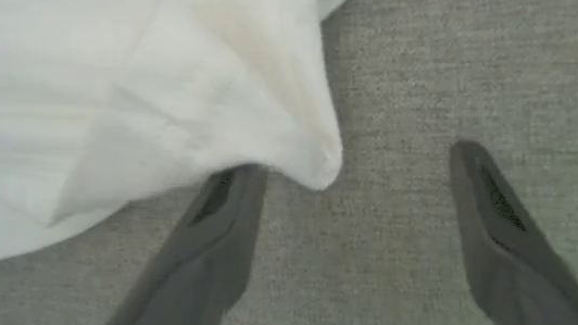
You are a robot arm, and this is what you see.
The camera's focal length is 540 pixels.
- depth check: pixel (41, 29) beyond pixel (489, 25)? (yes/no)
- yes
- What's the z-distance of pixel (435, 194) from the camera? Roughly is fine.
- around 101 millimetres
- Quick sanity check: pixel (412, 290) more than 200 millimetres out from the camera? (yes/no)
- no
